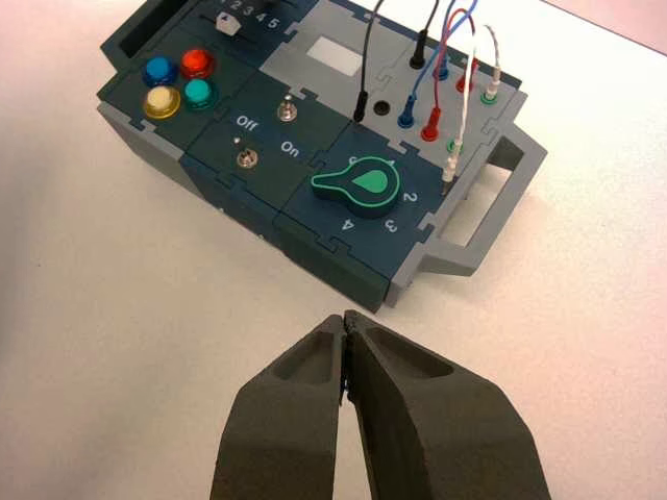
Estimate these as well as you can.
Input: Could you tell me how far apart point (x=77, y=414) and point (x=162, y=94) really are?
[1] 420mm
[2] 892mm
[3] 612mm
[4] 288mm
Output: 4
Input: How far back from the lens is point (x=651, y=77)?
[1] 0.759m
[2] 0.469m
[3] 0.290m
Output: 2
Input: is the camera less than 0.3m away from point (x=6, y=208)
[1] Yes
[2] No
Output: 2
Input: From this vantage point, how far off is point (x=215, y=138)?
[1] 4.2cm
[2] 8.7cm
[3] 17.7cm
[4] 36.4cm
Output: 4
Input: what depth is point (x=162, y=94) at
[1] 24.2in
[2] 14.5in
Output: 2
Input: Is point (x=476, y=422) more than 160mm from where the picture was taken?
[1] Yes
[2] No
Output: 2
